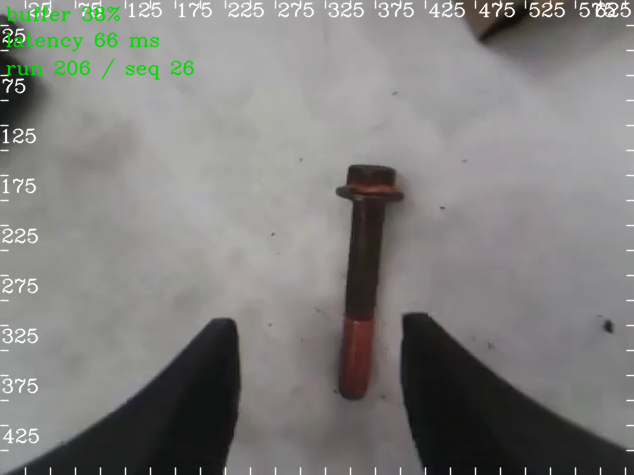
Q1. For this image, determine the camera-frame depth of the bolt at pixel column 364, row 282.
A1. 6.0in

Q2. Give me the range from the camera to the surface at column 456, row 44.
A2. 6.1in

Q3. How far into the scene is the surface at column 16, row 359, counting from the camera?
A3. 6.7in

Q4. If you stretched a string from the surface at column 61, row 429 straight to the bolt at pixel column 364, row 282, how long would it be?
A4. 4.7in

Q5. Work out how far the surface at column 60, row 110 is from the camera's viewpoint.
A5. 6.4in

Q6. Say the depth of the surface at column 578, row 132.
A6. 6.1in

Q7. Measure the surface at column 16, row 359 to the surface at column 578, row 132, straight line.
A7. 8.0in

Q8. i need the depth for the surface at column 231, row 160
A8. 6.3in

